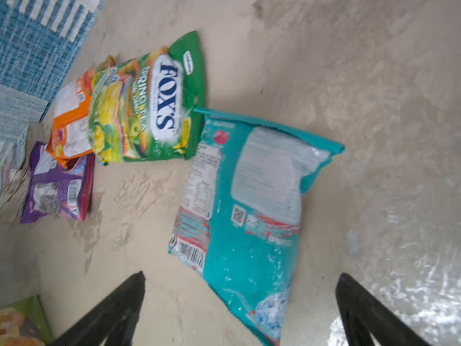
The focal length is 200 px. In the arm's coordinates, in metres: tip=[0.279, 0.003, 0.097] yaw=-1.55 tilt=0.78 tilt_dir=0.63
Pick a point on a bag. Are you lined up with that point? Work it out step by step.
Bag: at (258, 162)
Where the gripper would land if lowered straight down: (270, 264)
Error right in the picture ≈ -0.005 m
Error up in the picture ≈ 0.064 m
Picture right, in the arm's axes = (cos(yaw), sin(yaw)) = (cos(-1.55), sin(-1.55)) = (0.021, -1.000)
Picture up, in the arm's axes = (-sin(yaw), cos(yaw)) = (1.000, 0.021)
Move = error right × picture right + error up × picture up = -0.005 × (0.021, -1.000) + 0.064 × (1.000, 0.021) = (0.064, 0.006) m
Goal = tip + move = (0.279, 0.003) + (0.064, 0.006) = (0.343, 0.009) m
Length of the move = √(0.064² + 0.006²) = 0.064 m
Lined up (within 0.02 m)? 0.064 ≥ 0.02, so no
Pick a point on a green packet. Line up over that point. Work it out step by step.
Green packet: at (12, 328)
Where the gripper would land if lowered straight down: (270, 264)
Error right in the picture ≈ -0.422 m
Error up in the picture ≈ -0.137 m
Picture right, in the arm's axes = (cos(yaw), sin(yaw)) = (cos(-1.55), sin(-1.55)) = (0.021, -1.000)
Picture up, in the arm's axes = (-sin(yaw), cos(yaw)) = (1.000, 0.021)
Move = error right × picture right + error up × picture up = -0.422 × (0.021, -1.000) + (-0.137) × (1.000, 0.021) = (-0.146, 0.419) m
Goal = tip + move = (0.279, 0.003) + (-0.146, 0.419) = (0.133, 0.422) m
Length of the move = √((-0.146)² + 0.419²) = 0.444 m
Already lined up (within 0.02 m)? 0.444 ≥ 0.02, so no
